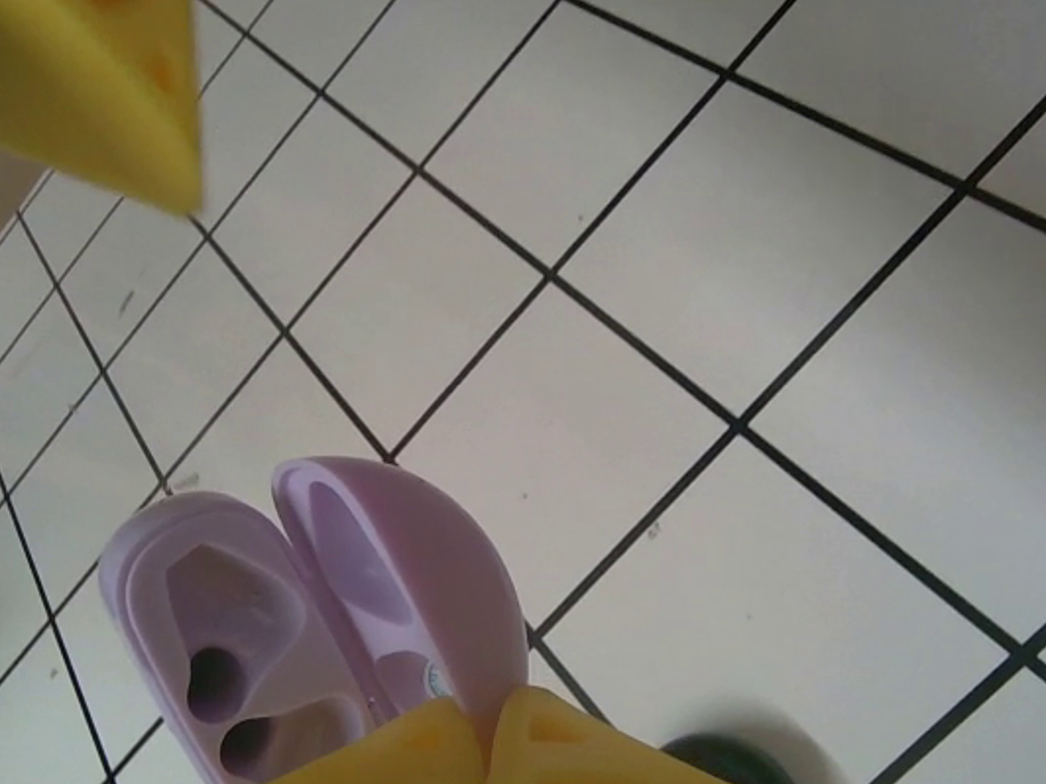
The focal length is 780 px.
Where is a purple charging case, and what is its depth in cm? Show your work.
Position in the image: (276, 645)
Endpoints: (133, 655), (507, 580)
Span in pixels = sqrt((507 - 133)**2 + (655 - 580)**2) = 381 px
Real span ~ 4.2 cm
Depth = focal length * real span / span in pixels = 780 * 4.2 / 381 = 8.6 cm
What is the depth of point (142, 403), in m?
0.422
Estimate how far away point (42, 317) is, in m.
0.501
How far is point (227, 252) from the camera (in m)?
0.422
